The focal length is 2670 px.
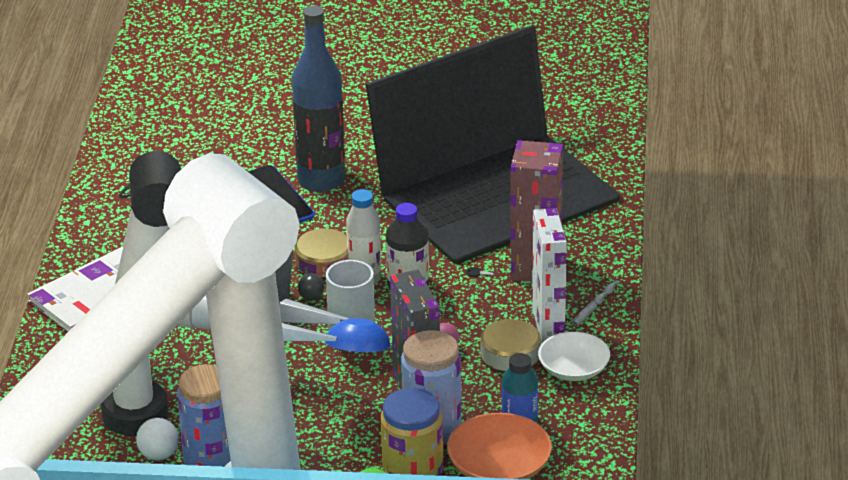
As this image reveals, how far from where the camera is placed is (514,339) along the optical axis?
3.76 m

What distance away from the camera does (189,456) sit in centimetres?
357.6

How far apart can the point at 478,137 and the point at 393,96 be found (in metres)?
0.18

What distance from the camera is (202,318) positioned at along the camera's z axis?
3.68 meters

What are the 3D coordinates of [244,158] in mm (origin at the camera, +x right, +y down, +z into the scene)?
(-283, -128, 4209)

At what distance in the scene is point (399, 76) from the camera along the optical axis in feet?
13.27

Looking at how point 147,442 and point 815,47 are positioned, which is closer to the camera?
point 147,442

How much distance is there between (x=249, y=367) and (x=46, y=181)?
2.22 m

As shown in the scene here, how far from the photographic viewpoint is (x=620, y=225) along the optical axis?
4.04 meters

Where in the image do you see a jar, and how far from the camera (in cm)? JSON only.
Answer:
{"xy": [412, 433], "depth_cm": 350.6}

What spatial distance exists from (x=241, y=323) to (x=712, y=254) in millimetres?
2091

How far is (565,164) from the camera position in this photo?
415.8cm

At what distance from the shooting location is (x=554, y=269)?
3.74 meters

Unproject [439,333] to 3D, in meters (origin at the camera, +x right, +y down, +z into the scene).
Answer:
(0.021, 0.126, 3.595)

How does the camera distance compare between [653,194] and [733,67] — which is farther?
[733,67]

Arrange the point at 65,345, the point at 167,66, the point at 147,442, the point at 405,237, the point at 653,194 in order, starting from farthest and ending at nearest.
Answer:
the point at 653,194 → the point at 167,66 → the point at 405,237 → the point at 147,442 → the point at 65,345

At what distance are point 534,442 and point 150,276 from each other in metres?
0.79

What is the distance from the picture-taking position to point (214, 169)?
3.06 meters
